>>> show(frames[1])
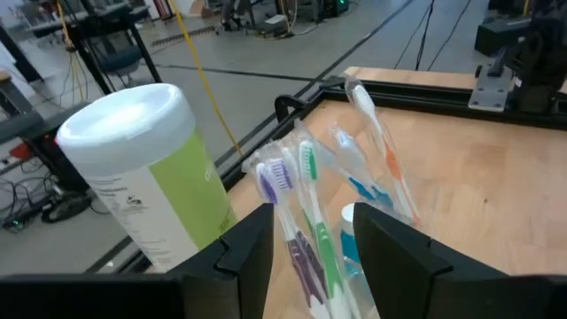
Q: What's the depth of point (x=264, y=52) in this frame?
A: 376.4 cm
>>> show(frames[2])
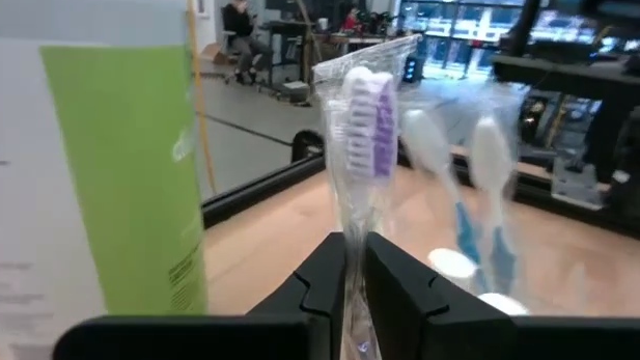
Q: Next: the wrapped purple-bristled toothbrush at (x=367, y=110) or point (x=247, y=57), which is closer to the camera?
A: the wrapped purple-bristled toothbrush at (x=367, y=110)
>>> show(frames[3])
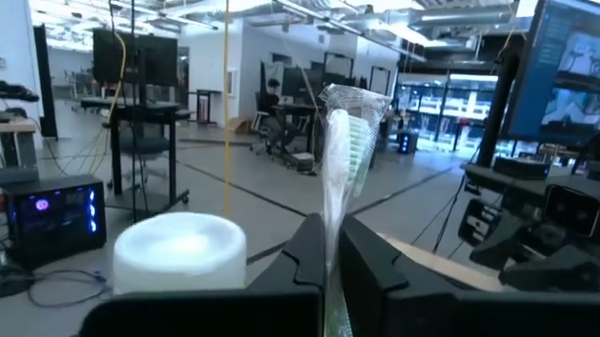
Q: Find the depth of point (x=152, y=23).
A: 583.3 cm
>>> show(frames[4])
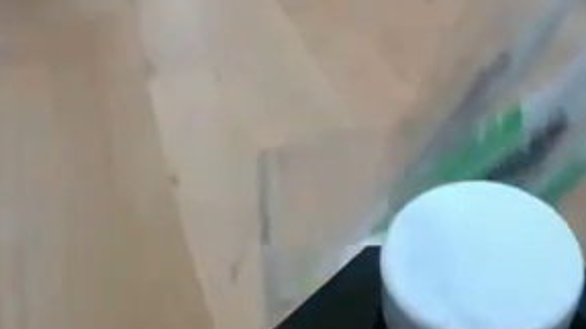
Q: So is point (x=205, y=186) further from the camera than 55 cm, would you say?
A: nope
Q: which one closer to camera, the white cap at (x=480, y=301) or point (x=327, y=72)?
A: the white cap at (x=480, y=301)
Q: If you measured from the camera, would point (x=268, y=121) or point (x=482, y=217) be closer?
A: point (x=482, y=217)
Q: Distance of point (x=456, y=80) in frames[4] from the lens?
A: 35.4 cm
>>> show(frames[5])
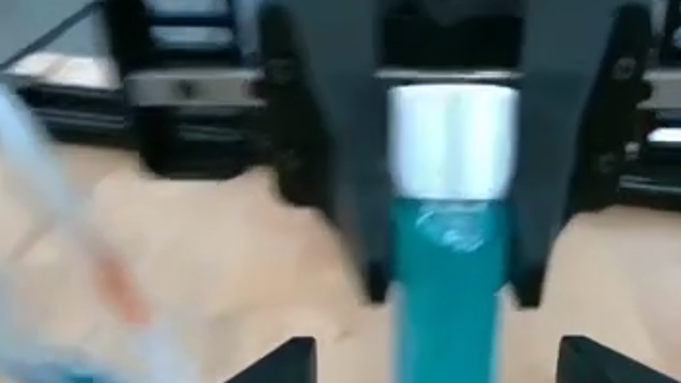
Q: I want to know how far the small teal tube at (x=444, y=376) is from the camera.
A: 10.8 cm
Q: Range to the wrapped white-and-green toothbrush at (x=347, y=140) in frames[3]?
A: 10.8 cm
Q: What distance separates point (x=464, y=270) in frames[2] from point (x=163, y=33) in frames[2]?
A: 16.3 cm
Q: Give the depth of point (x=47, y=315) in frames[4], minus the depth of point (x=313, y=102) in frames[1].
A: -34.5 cm
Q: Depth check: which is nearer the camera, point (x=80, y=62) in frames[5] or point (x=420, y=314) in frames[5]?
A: point (x=420, y=314) in frames[5]
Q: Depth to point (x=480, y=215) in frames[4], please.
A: 8.0 cm
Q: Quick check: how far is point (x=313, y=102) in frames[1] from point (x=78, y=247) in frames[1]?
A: 176.6 cm
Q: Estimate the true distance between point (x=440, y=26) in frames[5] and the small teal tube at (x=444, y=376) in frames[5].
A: 9.5 cm
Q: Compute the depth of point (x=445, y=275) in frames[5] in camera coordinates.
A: 10.5 cm
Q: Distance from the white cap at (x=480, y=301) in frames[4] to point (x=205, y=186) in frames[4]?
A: 24.4 cm
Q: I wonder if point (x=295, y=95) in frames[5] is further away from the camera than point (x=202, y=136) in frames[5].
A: nope
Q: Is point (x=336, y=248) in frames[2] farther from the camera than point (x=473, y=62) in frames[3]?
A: nope
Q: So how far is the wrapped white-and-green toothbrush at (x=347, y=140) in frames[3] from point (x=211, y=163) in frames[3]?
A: 448.5 cm
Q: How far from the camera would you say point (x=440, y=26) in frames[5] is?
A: 16.5 cm
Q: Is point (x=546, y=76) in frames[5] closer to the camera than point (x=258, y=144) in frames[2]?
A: yep
